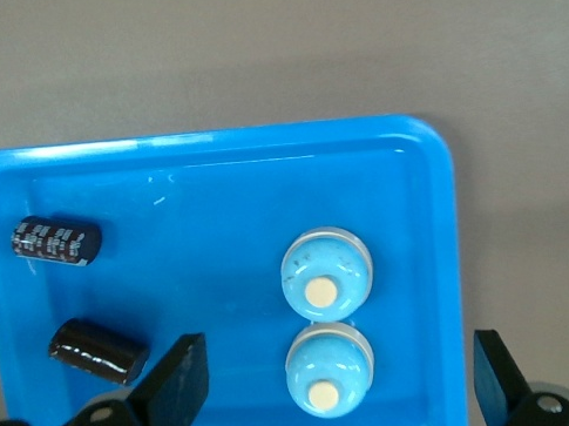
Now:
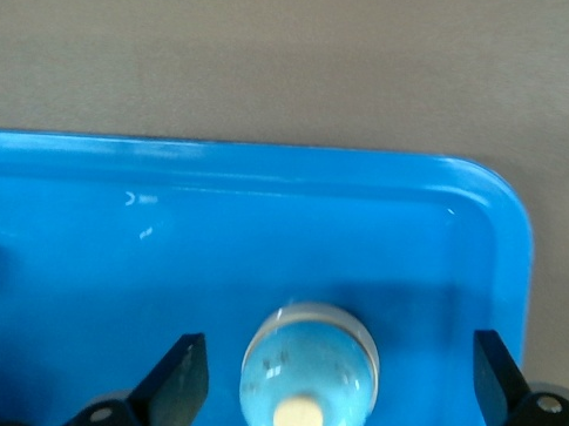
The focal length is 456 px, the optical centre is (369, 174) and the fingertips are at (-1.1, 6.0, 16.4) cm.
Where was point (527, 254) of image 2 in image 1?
[450, 177]
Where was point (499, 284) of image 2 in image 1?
[436, 205]
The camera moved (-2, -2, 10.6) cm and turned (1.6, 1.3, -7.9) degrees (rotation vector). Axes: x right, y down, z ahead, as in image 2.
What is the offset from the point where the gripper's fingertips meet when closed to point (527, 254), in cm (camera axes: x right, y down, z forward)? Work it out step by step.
Same point in image 1: (450, 177)
Lens distortion: small
With the camera's turn undone = (450, 177) rotated by (-1.6, -1.3, 7.9) degrees = (437, 200)
Parallax in x = 437 - 527 = -90 px
Pixels from centre = 437 - 369 = 68 px
Depth = (focal length * move right - pixels from centre * move ahead) / parallax = (456 * (-2) - 68 * 10.6) / (-90) = (-912 - 720.8) / (-90) = -1632.8 / (-90) = 18.1 cm
Right of the camera = (x - centre x) * depth / focal length = (527 - 369) * 18.1 / 456 = 6.3 cm
Down from the camera = (y - centre y) * depth / focal length = (254 - 174) * 18.1 / 456 = 3.2 cm
From the fingertips = (right, down, depth) - fingertips = (6.3, 3.2, 18.1) - (-1.1, 6.0, 16.4) = (7.4, -2.8, 1.7) cm
If I closed now, would that point be between the fingertips? no
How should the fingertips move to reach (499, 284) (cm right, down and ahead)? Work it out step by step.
Same point in image 1: (436, 205)
Lens distortion: small
With the camera's turn undone = (436, 205) rotated by (-1.6, -1.3, 7.9) degrees = (420, 226)
Parallax in x = 420 - 499 = -79 px
Pixels from centre = 420 - 369 = 51 px
Depth = (focal length * move right - pixels from centre * move ahead) / parallax = (456 * (-2) - 51 * 10.6) / (-79) = (-912 - 540.6) / (-79) = -1452.6 / (-79) = 18.4 cm
Right of the camera = (x - centre x) * depth / focal length = (499 - 369) * 18.4 / 456 = 5.2 cm
Down from the camera = (y - centre y) * depth / focal length = (284 - 174) * 18.4 / 456 = 4.4 cm
From the fingertips = (right, down, depth) - fingertips = (5.2, 4.4, 18.4) - (-1.1, 6.0, 16.4) = (6.3, -1.6, 2.0) cm
If I closed now, would that point be between the fingertips? no
